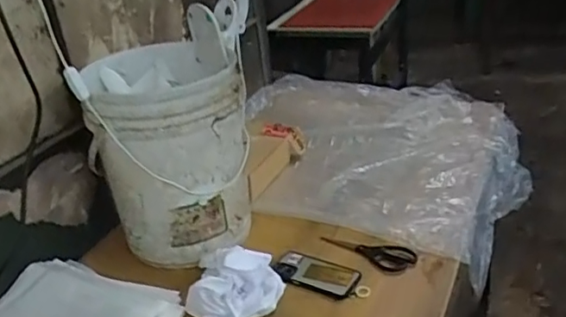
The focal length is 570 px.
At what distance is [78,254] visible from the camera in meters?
1.188

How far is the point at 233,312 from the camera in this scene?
966 millimetres

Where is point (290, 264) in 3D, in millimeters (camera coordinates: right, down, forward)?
(14, 202, 1080)

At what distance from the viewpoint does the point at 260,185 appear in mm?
1507

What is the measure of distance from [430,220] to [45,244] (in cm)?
77.3

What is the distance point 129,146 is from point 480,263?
2.297 ft

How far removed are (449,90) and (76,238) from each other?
106.6 cm

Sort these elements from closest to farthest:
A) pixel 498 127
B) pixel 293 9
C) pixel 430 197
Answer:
pixel 430 197, pixel 498 127, pixel 293 9

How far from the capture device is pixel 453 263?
1.041m

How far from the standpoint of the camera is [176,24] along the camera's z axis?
1.392 m

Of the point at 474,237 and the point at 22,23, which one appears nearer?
the point at 22,23

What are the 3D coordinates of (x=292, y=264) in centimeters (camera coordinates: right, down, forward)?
(1.7, 20.1, 108.4)

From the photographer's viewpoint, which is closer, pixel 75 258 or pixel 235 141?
pixel 235 141

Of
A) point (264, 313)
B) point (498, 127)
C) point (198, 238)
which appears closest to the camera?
point (264, 313)

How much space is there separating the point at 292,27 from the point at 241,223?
4.469ft

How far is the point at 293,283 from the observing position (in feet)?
3.412

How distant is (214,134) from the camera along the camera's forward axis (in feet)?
3.214

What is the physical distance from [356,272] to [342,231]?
12.2 cm

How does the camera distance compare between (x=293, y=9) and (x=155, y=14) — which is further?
(x=293, y=9)

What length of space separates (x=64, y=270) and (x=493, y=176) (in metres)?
0.967

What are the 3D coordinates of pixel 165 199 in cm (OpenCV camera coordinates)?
(-21.0, 7.3, 101.7)

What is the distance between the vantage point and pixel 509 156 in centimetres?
140.4

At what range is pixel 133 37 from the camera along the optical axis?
4.146ft
